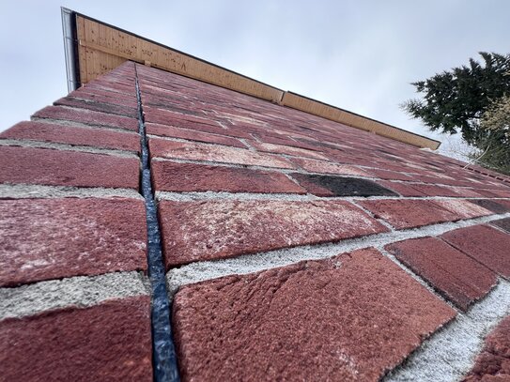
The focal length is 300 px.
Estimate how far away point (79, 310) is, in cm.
18.2
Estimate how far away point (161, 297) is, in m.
0.194
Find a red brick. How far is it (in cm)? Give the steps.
Pixel: (255, 226)
Opposite edges: (162, 232), (386, 228)
Size in the image = √((386 - 162)² + (232 - 228)²) = 224 px
Real size ≈ 17.0 cm
Depth = focal length · real size / size in the image = 300 · 17.0 / 224 = 22.8 cm
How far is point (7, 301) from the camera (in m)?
0.180
